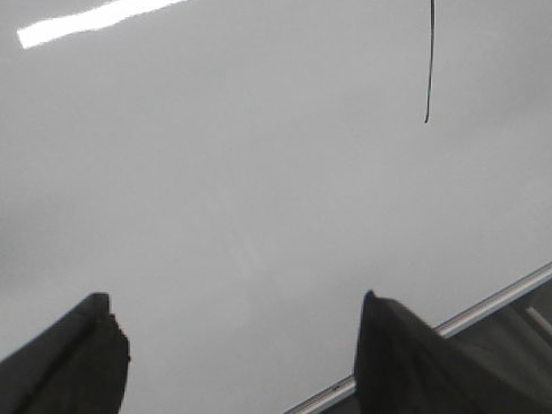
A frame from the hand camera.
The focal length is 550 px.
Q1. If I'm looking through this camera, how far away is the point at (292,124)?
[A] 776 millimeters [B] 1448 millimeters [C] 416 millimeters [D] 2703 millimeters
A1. [C] 416 millimeters

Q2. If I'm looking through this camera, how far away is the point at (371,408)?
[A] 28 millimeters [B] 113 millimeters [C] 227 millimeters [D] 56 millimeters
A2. [B] 113 millimeters

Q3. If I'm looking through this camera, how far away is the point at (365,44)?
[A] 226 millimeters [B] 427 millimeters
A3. [B] 427 millimeters

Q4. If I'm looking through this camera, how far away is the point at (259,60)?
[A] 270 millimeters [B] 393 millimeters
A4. [B] 393 millimeters

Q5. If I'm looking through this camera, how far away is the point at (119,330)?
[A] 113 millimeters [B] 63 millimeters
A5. [A] 113 millimeters

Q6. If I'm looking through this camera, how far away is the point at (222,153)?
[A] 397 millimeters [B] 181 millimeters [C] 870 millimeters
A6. [A] 397 millimeters

